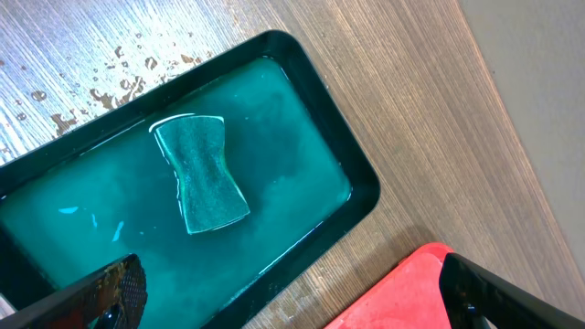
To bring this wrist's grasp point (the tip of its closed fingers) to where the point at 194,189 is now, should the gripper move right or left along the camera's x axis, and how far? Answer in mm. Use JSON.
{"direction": "left", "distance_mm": 78}

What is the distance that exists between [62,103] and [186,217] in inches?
5.14

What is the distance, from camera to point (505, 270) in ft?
1.330

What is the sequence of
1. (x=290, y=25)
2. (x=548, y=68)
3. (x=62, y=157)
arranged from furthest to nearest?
(x=548, y=68)
(x=290, y=25)
(x=62, y=157)

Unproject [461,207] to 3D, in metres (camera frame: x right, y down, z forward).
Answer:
(0.217, 0.055, 0.382)

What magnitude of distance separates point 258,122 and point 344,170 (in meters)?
0.102

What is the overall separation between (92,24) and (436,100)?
37.5cm

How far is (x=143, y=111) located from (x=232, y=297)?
17.6cm

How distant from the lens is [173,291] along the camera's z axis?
24.6 cm

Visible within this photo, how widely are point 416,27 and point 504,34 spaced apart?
0.386 ft

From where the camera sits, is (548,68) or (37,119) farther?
(548,68)

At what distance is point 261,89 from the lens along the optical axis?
28.6cm

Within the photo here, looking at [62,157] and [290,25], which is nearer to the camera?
[62,157]

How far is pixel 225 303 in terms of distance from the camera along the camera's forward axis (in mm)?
261

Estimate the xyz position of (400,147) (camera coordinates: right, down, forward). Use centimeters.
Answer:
(12.7, -2.1, 35.1)

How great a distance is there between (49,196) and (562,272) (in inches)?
25.83

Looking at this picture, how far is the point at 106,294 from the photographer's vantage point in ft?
0.252

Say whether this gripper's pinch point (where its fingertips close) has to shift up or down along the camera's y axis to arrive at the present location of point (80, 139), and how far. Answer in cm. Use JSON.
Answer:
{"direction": "up", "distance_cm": 5.3}

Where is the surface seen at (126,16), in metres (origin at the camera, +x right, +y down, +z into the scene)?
(-0.142, -0.126, 0.249)

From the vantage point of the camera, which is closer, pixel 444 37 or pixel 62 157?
pixel 62 157

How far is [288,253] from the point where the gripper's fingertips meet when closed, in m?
0.195

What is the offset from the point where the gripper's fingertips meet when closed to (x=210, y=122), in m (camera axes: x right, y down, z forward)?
(-0.066, -0.069, 0.144)

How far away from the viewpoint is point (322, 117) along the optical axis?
29.3cm

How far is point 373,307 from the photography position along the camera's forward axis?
318mm

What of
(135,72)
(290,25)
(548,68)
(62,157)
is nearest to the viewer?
(62,157)

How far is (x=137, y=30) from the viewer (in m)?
0.251

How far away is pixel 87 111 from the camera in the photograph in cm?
23.3
